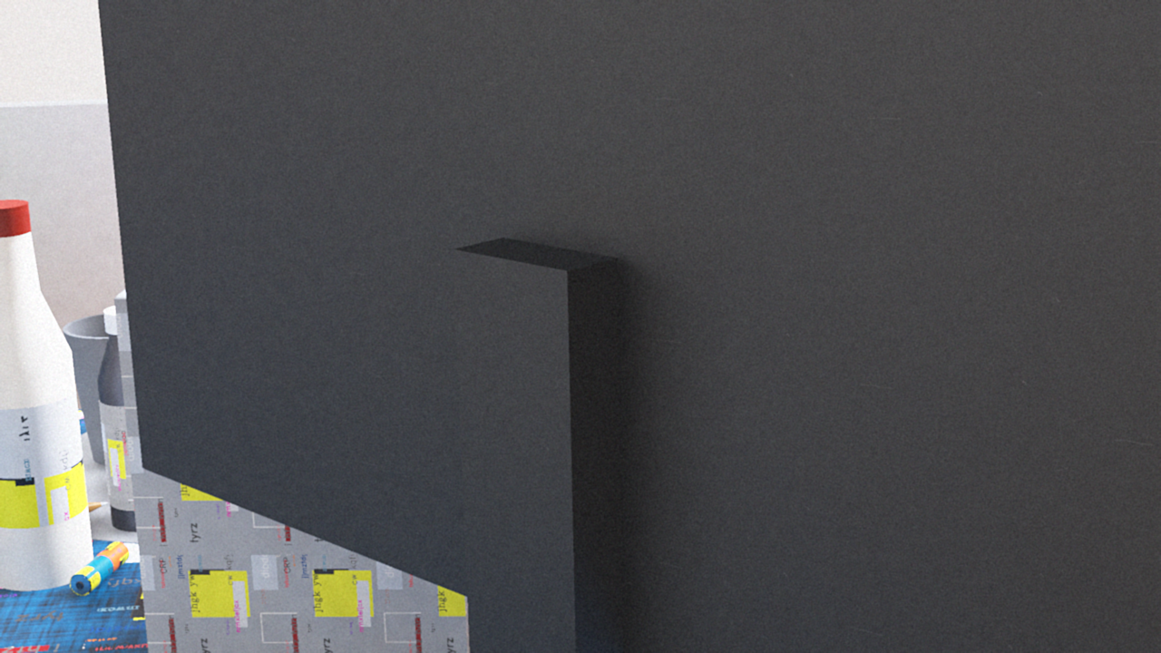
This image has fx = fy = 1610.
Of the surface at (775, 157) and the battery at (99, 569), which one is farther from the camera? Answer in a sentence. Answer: The battery at (99, 569) is more distant.
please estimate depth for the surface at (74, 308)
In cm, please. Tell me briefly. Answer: 352.1 centimeters.
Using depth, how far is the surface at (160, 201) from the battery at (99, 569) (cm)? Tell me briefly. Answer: Just about 32.8 centimeters.
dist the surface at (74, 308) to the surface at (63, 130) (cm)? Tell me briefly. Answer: Roughly 39.1 centimeters.
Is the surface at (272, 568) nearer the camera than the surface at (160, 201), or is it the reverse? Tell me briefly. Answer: the surface at (160, 201)
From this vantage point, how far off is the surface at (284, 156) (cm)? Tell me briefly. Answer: About 66.4 centimeters.
